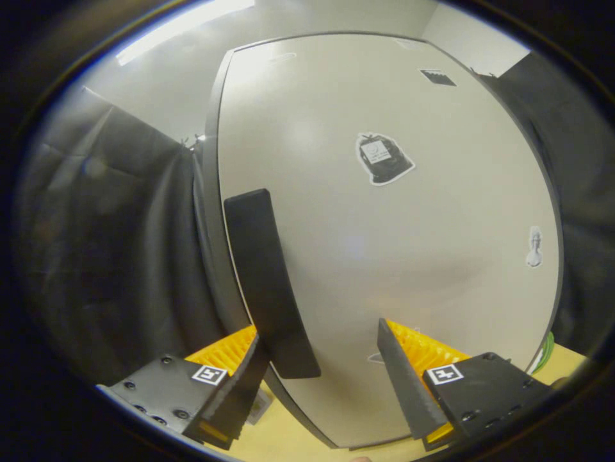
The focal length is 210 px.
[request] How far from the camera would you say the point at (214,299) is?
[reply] It's 74.8 cm away.
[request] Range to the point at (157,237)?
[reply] I'd estimate 61.4 cm.
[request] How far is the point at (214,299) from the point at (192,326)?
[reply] Around 17.9 cm, point to point.
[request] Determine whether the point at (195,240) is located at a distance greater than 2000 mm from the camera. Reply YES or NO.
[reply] NO.
